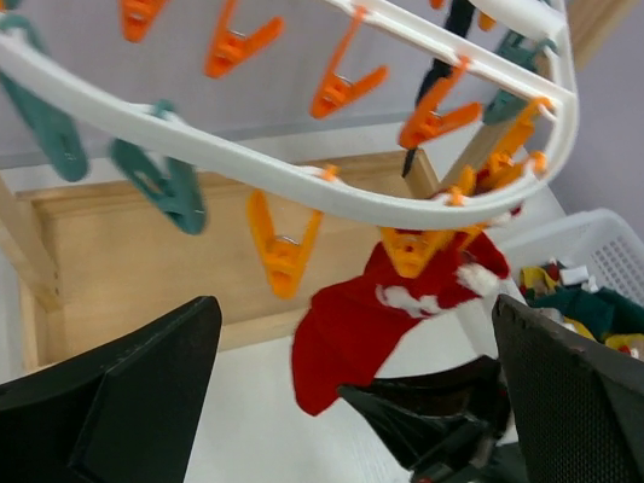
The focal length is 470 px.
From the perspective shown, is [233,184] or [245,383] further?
[233,184]

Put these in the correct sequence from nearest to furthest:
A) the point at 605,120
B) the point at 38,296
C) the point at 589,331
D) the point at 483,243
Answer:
1. the point at 483,243
2. the point at 38,296
3. the point at 589,331
4. the point at 605,120

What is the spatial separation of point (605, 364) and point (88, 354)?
0.343ft

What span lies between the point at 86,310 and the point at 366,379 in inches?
15.20

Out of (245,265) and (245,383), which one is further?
(245,265)

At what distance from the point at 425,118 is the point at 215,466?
443 millimetres

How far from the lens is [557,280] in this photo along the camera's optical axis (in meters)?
0.715

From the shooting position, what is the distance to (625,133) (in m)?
0.741

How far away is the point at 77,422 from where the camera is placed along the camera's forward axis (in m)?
0.080

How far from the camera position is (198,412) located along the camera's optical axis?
0.136 meters

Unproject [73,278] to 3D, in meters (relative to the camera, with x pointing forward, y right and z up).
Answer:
(0.591, -0.304, -0.045)

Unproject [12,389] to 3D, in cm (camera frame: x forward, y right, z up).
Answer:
(8.3, -5.3, -2.5)

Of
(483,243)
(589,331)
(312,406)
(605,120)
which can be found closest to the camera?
(483,243)

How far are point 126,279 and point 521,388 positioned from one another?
0.567 metres

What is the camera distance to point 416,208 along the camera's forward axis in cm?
18.5

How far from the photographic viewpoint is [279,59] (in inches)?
26.78

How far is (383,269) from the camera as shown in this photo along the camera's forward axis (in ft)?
1.019

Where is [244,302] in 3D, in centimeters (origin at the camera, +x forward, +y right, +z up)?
(62.0, -10.0, -8.0)

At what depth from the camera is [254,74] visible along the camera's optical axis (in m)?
0.689

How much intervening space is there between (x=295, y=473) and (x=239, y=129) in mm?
516

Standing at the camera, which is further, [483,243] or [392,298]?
[392,298]

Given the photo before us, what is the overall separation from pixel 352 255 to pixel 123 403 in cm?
60.1

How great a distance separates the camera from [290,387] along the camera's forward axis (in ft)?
1.914
